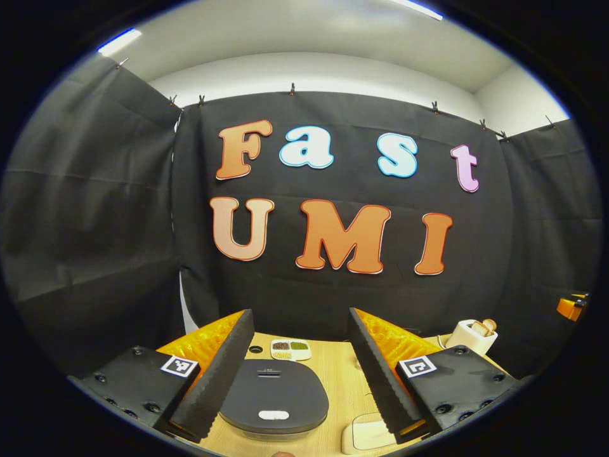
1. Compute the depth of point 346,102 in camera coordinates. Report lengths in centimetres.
Approx. 81.3 cm.
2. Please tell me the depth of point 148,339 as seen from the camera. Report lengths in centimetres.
Approx. 62.3 cm.
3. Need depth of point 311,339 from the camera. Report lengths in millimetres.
Approx. 849 mm.
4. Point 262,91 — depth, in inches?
Approx. 33.3 in.
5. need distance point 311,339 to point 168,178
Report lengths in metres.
Approx. 1.173 m.
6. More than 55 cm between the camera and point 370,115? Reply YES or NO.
YES.
